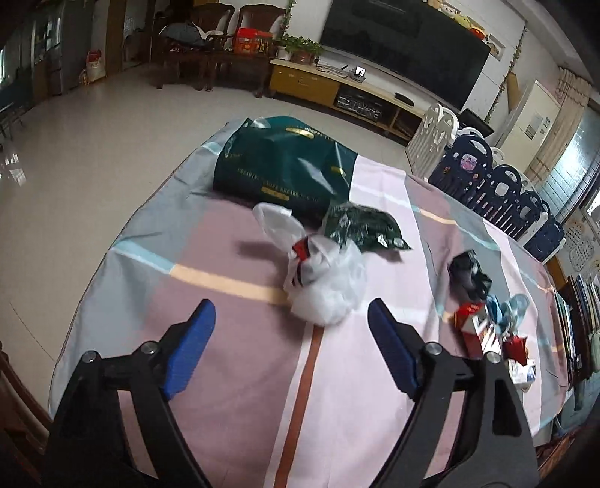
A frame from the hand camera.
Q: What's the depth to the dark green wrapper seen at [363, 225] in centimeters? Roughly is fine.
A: About 24 centimeters.
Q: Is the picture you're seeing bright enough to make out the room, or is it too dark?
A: It's bright enough to make out the room clearly.
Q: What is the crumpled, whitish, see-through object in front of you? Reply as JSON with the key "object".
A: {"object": "plastic bag"}
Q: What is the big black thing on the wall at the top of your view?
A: It's a large flat-screen television.
